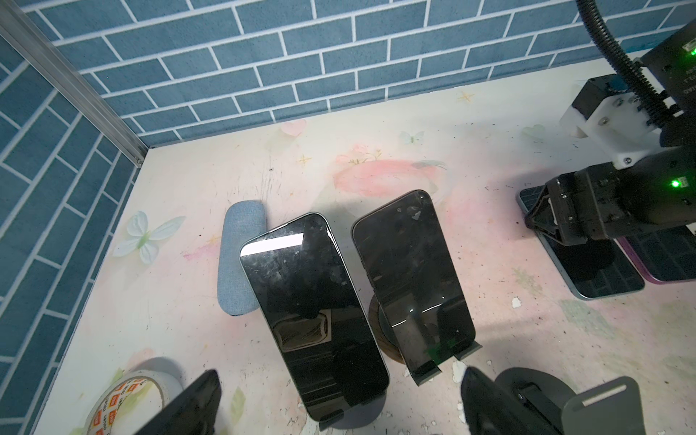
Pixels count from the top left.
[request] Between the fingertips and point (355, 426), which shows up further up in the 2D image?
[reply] The fingertips
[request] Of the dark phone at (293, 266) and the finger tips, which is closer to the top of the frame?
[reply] The dark phone at (293, 266)
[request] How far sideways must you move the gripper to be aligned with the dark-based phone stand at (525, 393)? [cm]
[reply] 17.7 cm to the right
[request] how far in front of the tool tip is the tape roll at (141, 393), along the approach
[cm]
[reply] 12.1 cm
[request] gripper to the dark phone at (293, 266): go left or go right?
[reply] Left
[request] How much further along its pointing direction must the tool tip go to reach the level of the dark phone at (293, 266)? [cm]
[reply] 9.3 cm
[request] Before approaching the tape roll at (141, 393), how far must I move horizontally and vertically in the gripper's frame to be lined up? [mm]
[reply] 229 mm to the left / 192 mm down
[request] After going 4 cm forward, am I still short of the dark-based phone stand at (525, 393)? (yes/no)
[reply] Yes
